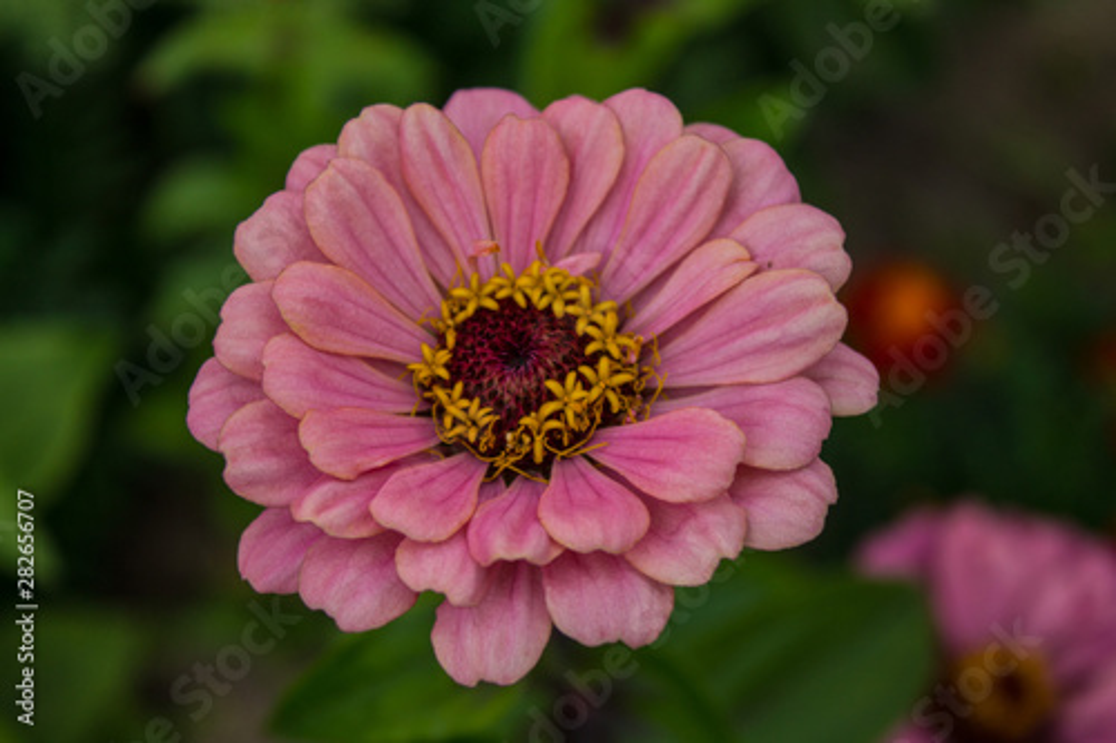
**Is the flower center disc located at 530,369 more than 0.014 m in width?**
Yes.

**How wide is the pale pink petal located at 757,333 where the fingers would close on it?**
0.012 m.

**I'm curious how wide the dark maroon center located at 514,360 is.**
0.016 m.

